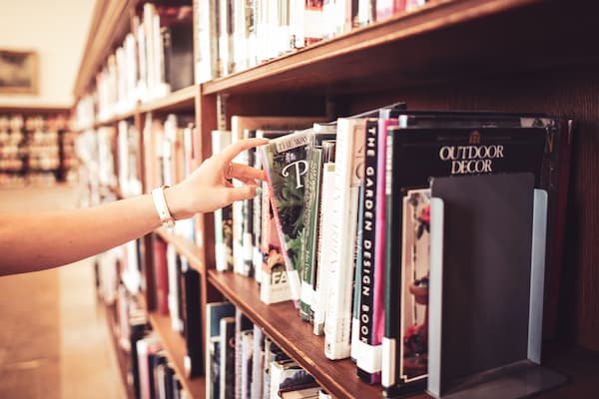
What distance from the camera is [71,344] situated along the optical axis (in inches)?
129

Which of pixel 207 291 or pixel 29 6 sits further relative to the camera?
pixel 29 6

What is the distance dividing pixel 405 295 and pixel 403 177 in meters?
0.14

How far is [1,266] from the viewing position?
3.32ft

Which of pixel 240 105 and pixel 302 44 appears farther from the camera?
pixel 240 105

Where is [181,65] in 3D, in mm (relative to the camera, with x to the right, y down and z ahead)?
(-405, -459, 1721)

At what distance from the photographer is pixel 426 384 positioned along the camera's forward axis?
24.7 inches

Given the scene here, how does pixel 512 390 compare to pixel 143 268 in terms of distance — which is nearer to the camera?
pixel 512 390

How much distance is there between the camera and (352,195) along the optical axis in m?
0.69

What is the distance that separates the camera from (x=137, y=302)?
2504 mm

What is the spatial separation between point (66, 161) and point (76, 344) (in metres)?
6.24

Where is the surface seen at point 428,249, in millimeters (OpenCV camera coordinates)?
(153, 60, 595)

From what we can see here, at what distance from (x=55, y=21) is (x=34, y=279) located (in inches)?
224

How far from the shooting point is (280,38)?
2.89 feet

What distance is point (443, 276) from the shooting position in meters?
0.58

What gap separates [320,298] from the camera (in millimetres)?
791

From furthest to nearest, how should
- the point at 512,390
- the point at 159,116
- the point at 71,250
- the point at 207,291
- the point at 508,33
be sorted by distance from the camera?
the point at 159,116 > the point at 207,291 > the point at 71,250 > the point at 512,390 > the point at 508,33

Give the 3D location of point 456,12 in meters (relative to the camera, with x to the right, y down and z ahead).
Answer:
(0.15, -0.17, 0.47)

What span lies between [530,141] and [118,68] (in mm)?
2456

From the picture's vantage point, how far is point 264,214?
0.98m

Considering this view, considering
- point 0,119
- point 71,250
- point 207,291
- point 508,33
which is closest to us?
point 508,33

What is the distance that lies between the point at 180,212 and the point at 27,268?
0.34 metres

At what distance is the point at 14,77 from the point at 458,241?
31.5 ft
